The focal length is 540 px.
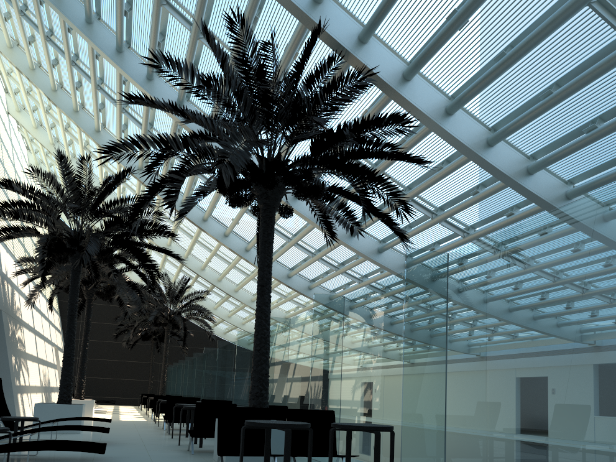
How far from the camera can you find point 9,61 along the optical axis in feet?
66.0

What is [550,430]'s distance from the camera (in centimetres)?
404

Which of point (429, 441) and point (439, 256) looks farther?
point (439, 256)

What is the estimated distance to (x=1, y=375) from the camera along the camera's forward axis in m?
15.2

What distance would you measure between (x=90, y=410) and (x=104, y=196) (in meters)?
7.89

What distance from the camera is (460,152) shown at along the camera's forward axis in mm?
10208

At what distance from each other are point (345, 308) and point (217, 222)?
13.2 meters

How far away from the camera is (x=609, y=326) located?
12.4 ft

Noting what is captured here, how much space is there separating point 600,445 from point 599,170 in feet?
25.3

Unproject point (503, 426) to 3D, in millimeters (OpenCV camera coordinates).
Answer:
(1722, 1697, 4545)

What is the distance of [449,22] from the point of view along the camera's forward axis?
8.66 metres

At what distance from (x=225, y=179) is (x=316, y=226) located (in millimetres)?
8490

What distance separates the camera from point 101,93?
58.1ft

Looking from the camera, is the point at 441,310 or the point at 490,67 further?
the point at 490,67

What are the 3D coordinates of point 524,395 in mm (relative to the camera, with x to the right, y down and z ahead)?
(1824, 1366, 4381)

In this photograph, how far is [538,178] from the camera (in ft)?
34.1

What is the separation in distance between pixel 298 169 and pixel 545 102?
3.95 m

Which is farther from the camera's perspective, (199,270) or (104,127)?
(199,270)

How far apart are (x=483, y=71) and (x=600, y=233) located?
608 cm

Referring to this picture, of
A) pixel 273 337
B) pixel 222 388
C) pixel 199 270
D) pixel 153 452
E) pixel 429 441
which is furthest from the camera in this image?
pixel 199 270

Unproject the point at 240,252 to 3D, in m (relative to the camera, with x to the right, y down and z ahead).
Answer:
(-2.55, 0.81, 20.83)

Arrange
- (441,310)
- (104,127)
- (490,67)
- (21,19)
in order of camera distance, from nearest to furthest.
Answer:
(441,310) < (490,67) < (21,19) < (104,127)

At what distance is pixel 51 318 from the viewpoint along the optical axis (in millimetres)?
29306
